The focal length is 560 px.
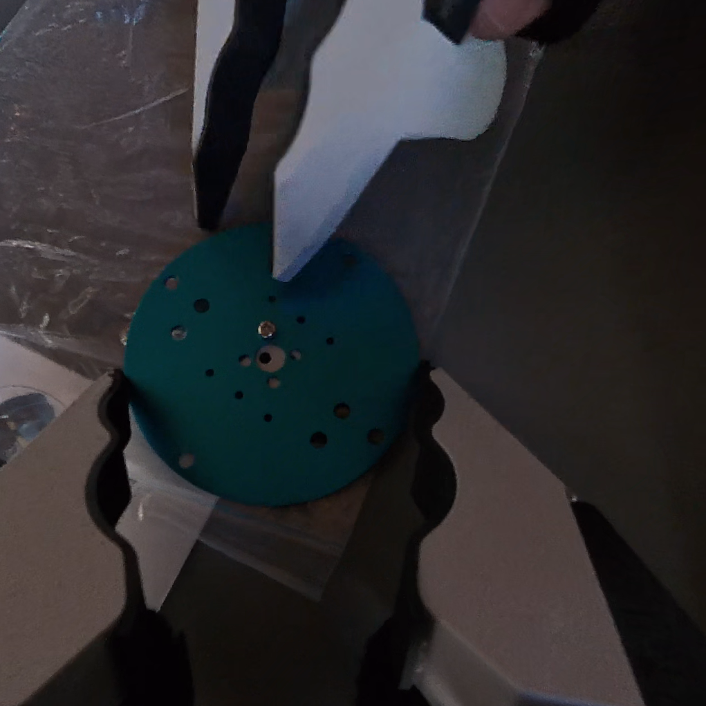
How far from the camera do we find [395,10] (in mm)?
119

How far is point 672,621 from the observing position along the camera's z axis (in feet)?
0.24

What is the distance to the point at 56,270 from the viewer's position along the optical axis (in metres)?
0.16

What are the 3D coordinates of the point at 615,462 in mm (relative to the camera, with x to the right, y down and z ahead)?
(66, 31, 154)

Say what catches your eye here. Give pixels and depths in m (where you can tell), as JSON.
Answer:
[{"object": "small silver screw", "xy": [265, 329], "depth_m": 0.152}, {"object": "round blue metal disc", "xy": [247, 404], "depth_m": 0.145}, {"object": "clear plastic bag", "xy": [46, 160]}]

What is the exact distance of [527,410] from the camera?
15.7cm

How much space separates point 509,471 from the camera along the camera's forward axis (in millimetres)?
100

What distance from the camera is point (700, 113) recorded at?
0.20 m

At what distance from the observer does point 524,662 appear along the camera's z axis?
0.214 ft

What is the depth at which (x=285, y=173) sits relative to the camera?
0.447 feet
